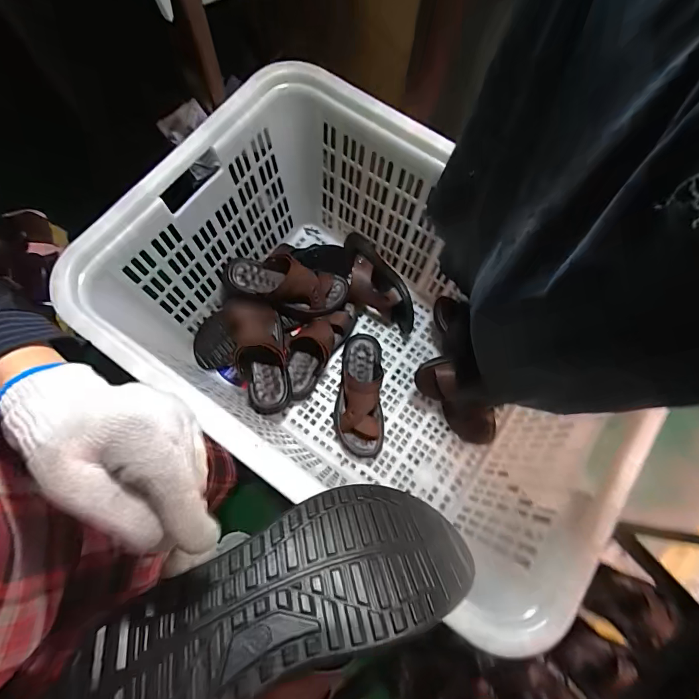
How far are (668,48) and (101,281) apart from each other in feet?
2.394

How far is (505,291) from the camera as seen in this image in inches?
18.62

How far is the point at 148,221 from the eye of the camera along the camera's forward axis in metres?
0.655

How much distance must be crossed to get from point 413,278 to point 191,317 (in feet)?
1.809

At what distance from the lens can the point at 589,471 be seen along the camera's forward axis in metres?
0.547

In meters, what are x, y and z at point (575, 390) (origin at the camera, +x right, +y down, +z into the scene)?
(0.291, 0.052, 0.505)

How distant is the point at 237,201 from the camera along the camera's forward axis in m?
0.824

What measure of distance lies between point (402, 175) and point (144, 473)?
0.708 meters

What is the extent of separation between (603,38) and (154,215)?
2.072 feet

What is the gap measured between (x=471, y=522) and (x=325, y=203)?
796 millimetres

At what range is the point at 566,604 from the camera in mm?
464

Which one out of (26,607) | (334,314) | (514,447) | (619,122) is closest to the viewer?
(26,607)

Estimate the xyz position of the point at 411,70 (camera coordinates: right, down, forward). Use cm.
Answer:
(16.3, -73.2, 103.0)

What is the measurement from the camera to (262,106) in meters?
0.703

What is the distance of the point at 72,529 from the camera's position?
0.986 ft

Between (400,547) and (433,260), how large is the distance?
715 millimetres

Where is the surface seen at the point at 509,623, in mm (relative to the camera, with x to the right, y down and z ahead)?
(192, 328, 470)

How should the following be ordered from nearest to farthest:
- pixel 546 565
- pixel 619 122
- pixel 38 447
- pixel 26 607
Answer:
pixel 38 447 < pixel 26 607 < pixel 619 122 < pixel 546 565

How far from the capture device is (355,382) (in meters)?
0.861

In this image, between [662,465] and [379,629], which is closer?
[379,629]

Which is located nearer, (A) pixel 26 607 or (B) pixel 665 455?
(A) pixel 26 607

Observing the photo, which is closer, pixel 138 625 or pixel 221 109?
pixel 138 625

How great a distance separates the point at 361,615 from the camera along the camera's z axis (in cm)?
26.7
